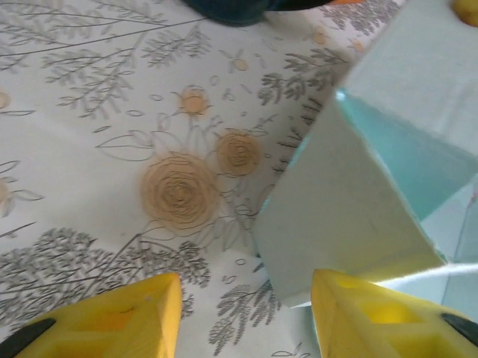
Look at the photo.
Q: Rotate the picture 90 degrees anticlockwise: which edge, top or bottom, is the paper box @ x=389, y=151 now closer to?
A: top
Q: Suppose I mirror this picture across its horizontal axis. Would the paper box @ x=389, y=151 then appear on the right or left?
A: right
